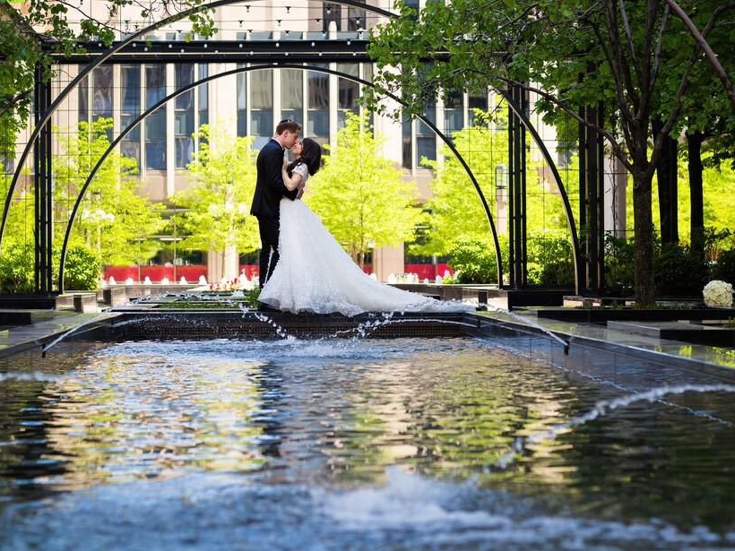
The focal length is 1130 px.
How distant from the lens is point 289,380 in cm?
900

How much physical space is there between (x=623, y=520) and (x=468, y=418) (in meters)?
2.66

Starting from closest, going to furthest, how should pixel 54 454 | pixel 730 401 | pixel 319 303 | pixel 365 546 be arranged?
1. pixel 365 546
2. pixel 54 454
3. pixel 730 401
4. pixel 319 303

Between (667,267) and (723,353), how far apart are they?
13.5 m

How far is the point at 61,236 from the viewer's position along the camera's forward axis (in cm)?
4365

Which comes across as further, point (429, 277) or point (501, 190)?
point (429, 277)

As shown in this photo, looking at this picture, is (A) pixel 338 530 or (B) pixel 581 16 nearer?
(A) pixel 338 530

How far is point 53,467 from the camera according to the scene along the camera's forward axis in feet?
17.3

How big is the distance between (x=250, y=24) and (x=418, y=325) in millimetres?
46112

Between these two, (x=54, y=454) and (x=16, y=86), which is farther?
(x=16, y=86)

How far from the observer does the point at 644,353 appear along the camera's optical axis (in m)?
9.99

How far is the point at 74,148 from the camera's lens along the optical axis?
47.5 meters

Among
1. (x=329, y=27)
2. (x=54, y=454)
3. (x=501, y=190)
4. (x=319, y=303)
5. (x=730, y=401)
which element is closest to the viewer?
(x=54, y=454)

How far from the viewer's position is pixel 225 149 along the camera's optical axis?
53715 millimetres

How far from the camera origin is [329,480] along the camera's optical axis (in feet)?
16.3

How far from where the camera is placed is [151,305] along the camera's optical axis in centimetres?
1872

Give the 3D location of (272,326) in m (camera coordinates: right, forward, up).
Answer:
(-1.29, 15.39, -0.70)

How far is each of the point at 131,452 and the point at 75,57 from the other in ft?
63.3

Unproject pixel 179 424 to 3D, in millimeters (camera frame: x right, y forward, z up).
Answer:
(-1112, 6655, -881)

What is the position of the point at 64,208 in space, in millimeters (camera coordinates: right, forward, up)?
(-13519, 49913, 2996)

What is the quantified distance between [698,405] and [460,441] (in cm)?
208

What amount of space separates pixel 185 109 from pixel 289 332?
49.7 metres

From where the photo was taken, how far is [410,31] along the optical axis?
1685 centimetres
